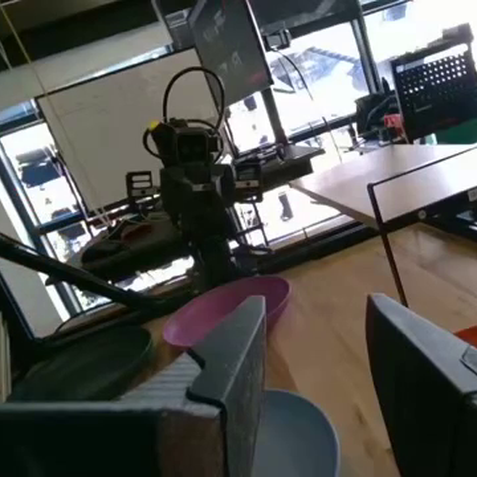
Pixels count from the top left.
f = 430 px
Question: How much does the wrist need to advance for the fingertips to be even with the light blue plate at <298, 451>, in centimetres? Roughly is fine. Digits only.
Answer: 16

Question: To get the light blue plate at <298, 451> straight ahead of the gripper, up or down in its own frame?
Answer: down

